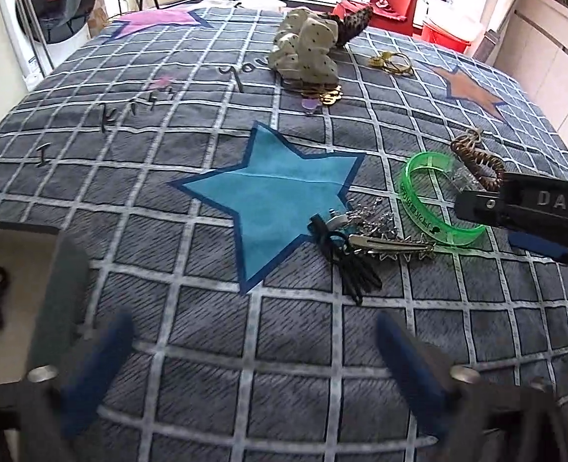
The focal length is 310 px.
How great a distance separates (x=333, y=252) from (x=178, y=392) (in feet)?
0.36

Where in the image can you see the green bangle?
(411, 202)

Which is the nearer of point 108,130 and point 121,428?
point 121,428

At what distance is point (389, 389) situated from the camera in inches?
5.22

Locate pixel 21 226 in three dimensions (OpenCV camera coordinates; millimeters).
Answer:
(-140, -1, 120)

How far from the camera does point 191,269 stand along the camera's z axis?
15.7 cm

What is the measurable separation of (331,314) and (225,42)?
1.078ft

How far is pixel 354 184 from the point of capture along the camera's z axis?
203mm

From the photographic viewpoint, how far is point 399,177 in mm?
213

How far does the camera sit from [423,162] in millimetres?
222

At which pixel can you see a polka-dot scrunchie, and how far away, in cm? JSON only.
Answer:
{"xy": [305, 49], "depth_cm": 24.6}

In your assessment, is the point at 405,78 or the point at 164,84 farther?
the point at 405,78

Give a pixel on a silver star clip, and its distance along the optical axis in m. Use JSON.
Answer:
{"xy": [391, 249], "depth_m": 0.170}

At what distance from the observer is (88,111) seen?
0.22 metres

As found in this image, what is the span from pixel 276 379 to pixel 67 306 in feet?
0.35

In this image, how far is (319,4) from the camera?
1.56 m

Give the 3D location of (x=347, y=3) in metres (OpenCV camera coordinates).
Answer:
(0.368, -1.188, 1.263)

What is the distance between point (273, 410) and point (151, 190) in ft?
0.48

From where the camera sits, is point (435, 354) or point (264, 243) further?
point (264, 243)

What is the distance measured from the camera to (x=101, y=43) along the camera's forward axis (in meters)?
0.32
